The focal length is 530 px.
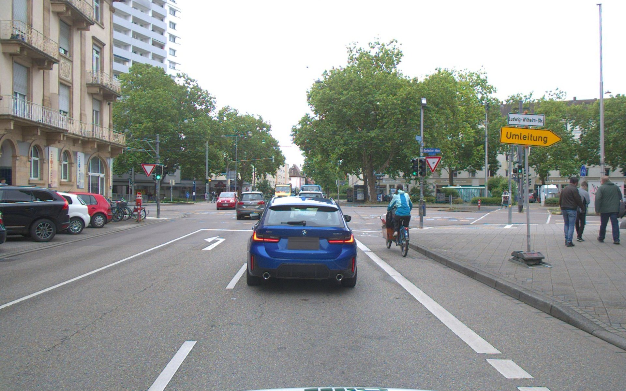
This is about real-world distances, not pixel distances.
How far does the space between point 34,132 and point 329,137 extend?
42.4 metres

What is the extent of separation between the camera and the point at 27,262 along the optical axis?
1257cm

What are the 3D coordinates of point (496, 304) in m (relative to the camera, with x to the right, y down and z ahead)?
(2.59, 1.54, 7.62)

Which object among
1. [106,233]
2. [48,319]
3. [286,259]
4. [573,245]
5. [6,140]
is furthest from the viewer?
[6,140]

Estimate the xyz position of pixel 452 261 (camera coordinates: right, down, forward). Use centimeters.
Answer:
(302, 149, 1185)

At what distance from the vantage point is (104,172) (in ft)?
127

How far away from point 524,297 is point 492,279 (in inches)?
54.5

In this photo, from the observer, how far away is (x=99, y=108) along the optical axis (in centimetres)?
3778

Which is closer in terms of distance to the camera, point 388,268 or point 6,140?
point 388,268

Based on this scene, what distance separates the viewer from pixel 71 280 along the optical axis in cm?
954

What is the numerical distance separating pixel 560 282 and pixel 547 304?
4.96 ft

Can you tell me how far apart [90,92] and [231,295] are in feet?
104

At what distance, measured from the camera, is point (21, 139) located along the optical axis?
2671 centimetres

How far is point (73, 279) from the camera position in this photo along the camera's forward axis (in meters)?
9.71

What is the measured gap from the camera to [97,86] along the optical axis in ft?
116

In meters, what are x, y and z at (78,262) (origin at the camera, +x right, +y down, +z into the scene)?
(-5.62, 1.57, 12.33)

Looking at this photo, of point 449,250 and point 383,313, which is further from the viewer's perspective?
point 449,250

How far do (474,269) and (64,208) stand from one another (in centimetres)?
1322

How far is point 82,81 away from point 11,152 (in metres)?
9.41

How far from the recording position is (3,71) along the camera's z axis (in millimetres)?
25254

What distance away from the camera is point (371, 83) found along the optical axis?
65560 millimetres

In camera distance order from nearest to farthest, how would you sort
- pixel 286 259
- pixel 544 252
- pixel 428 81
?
pixel 286 259 < pixel 544 252 < pixel 428 81

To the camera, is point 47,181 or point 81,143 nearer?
point 47,181
